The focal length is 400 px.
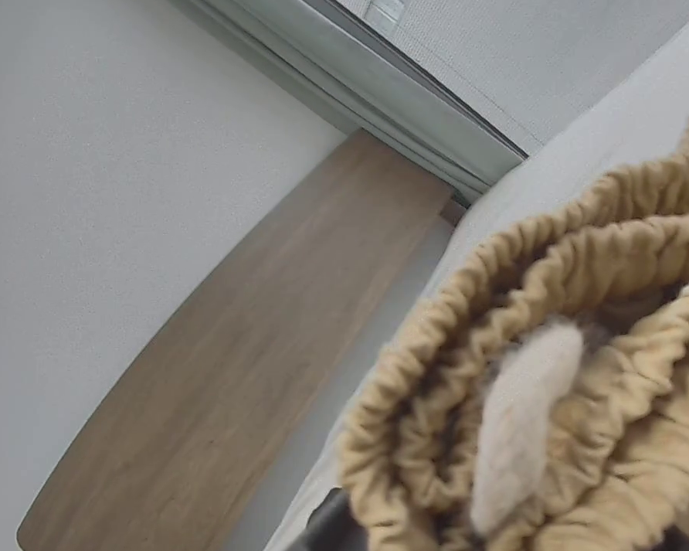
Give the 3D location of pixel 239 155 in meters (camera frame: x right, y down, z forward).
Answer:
(-0.337, -0.357, 1.251)

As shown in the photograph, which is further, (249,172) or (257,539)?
(249,172)

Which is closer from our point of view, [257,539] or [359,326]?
[257,539]

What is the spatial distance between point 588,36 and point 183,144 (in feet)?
3.881

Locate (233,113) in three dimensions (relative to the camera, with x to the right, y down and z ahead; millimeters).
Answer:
(-388, -511, 1300)

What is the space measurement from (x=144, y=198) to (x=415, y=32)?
914mm

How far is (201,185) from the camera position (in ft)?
3.906

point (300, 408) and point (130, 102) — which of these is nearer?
point (300, 408)

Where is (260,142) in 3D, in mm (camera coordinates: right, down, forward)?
(-283, -412, 1285)

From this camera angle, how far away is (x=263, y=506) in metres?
0.877

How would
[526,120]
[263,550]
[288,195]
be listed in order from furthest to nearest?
[288,195] → [526,120] → [263,550]

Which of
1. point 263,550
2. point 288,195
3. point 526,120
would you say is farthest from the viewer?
point 288,195

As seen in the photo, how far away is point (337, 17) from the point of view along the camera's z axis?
1154 mm

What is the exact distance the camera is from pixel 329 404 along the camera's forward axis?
3.210ft

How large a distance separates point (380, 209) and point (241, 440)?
2.345 ft

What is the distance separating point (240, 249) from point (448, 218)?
0.634m

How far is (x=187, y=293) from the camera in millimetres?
1072

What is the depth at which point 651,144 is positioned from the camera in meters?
0.377

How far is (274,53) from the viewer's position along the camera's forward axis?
4.081ft

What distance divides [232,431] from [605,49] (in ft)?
4.050

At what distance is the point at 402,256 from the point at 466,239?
0.204 meters

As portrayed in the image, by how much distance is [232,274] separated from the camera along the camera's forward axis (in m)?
1.066

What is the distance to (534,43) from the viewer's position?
0.811 metres
